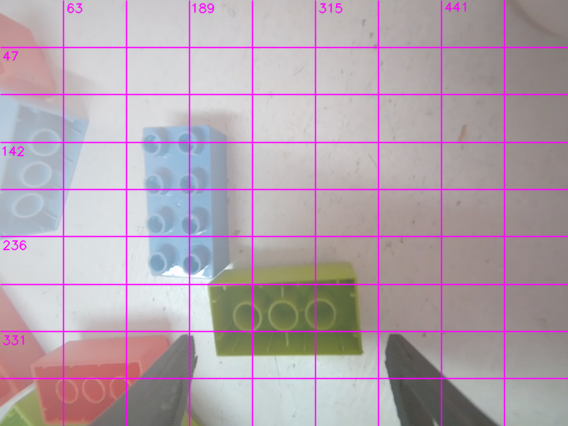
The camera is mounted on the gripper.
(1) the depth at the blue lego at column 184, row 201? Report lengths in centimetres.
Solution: 10.9 cm
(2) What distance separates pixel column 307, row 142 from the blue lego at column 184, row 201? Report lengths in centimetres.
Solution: 6.2 cm
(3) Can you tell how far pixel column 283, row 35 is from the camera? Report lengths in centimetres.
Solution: 11.1 cm
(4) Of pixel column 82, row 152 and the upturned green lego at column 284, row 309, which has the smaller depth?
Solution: the upturned green lego at column 284, row 309
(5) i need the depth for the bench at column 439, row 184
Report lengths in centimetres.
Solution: 10.7 cm
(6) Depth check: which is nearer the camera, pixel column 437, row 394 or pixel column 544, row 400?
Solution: pixel column 437, row 394
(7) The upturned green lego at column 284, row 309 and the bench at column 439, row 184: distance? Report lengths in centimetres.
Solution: 8.9 cm
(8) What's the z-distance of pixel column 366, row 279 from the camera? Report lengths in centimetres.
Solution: 11.7 cm
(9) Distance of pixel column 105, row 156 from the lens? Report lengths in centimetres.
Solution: 13.2 cm
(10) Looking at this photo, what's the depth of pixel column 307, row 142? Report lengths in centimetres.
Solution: 11.4 cm
